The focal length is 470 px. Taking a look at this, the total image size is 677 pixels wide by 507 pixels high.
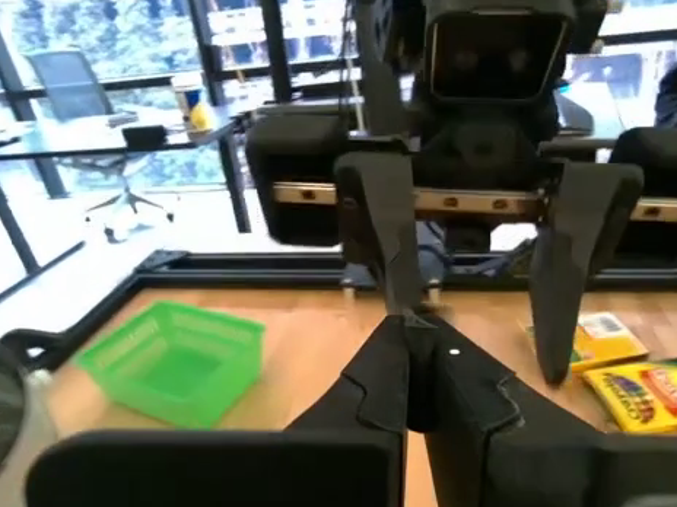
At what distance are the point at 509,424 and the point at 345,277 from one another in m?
0.547

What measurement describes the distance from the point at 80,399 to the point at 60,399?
0.023 metres

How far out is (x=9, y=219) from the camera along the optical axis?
2.682 m

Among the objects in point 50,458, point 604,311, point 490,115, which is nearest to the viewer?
point 50,458

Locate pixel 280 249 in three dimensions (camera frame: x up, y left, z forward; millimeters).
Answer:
(5, 84, 709)

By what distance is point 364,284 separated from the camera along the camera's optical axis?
1.953 feet

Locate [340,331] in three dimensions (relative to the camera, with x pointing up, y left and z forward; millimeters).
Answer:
(-90, -3, 543)

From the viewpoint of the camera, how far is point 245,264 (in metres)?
0.691

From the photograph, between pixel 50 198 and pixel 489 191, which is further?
pixel 50 198

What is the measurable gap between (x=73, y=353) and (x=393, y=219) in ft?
1.737

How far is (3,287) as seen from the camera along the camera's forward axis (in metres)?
2.634

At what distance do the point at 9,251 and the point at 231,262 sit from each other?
3017 mm

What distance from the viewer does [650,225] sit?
0.198 meters

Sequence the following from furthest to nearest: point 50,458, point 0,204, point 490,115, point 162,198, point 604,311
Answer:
point 162,198 > point 0,204 > point 604,311 > point 490,115 > point 50,458

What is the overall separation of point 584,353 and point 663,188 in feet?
0.998

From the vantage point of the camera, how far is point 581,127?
35.06 inches

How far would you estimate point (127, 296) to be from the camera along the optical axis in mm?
661

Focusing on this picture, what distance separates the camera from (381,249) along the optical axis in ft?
0.545

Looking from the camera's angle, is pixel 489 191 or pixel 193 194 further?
pixel 193 194

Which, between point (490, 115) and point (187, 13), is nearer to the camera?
point (490, 115)

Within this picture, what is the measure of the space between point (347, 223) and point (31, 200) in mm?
4182

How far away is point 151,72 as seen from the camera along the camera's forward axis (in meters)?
3.391

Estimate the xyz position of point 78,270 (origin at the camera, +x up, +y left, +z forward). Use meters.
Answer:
(-0.097, 1.483, 2.774)
